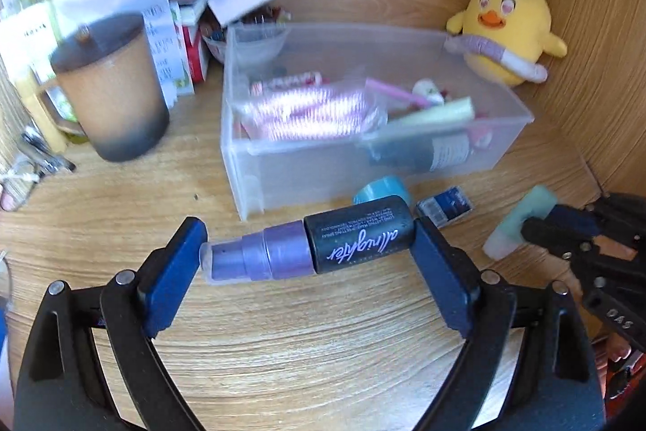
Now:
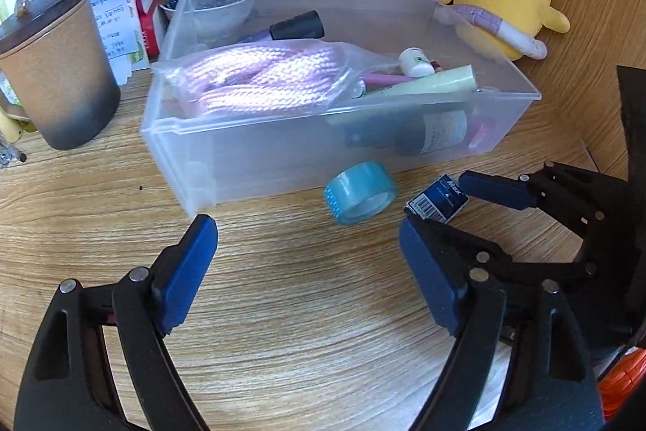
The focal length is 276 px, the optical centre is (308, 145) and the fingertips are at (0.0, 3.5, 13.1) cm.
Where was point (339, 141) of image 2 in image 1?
[365, 160]
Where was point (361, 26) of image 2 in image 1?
[380, 58]
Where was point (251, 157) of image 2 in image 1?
[295, 171]
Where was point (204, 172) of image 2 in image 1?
[256, 184]
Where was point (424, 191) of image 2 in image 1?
[433, 196]
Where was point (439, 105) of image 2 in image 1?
[445, 132]
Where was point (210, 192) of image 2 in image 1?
[260, 200]
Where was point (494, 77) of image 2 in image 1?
[494, 103]
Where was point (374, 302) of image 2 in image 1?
[394, 288]
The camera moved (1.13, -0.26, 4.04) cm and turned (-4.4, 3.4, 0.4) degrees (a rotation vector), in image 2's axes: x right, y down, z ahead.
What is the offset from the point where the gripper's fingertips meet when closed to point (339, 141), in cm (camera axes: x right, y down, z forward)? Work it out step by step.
Same point in image 1: (365, 160)
Lens distortion: too large to triangulate
Depth: about 13.4 cm
Right of the camera = (x - centre x) * depth / focal length = (339 - 308) * 13.4 / 276 = 1.5 cm
Down from the camera = (y - centre y) * depth / focal length = (141 - 145) * 13.4 / 276 = -0.2 cm
Offset = (right, down, depth) - fingertips = (1.5, -0.2, 13.4) - (0.0, 3.5, 13.1) = (1.5, -3.7, 0.3) cm
Between the fingers? no
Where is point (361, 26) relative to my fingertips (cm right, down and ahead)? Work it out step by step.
Same point in image 1: (380, 58)
Lens distortion: too large to triangulate
Depth: about 25.4 cm
Right of the camera: about 5.3 cm
Down from the camera: about -11.9 cm
Offset = (right, down, depth) - fingertips = (5.3, -11.9, 25.4) - (0.0, 3.5, 13.1) = (5.3, -15.4, 12.3) cm
Between the fingers? no
